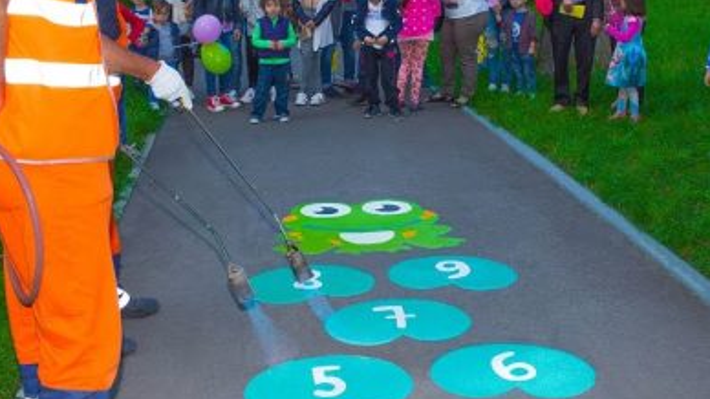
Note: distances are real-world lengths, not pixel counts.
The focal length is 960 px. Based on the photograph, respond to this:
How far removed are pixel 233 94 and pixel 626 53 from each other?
16.8ft

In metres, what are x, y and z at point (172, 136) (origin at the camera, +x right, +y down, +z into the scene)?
(-1.94, -0.67, 10.32)

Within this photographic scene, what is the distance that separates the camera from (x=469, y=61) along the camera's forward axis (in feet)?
37.5

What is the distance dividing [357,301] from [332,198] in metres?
2.31

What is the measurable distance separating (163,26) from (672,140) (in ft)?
20.2

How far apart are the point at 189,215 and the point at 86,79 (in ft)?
14.4

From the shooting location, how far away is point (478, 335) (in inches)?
195

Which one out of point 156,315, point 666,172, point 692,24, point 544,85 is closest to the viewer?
point 156,315

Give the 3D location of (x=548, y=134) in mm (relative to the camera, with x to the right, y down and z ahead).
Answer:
(1929, -648, 9553)

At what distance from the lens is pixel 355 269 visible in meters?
6.04

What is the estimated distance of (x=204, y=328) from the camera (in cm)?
519

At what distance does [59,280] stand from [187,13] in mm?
9567

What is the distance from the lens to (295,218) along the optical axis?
7171 millimetres

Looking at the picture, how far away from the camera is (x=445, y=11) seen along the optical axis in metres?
11.4

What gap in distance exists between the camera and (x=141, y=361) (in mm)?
4786

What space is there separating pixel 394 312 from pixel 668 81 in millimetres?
8214

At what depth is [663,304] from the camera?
531 centimetres

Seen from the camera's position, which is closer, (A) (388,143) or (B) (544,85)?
(A) (388,143)

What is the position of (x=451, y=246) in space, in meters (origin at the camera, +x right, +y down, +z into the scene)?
(0.65, 0.31, 6.45)

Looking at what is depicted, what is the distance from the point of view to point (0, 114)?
294cm

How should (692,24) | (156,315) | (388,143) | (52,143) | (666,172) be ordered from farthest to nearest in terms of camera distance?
(692,24)
(388,143)
(666,172)
(156,315)
(52,143)

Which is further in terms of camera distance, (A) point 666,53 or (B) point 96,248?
(A) point 666,53

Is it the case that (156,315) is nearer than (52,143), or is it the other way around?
(52,143)
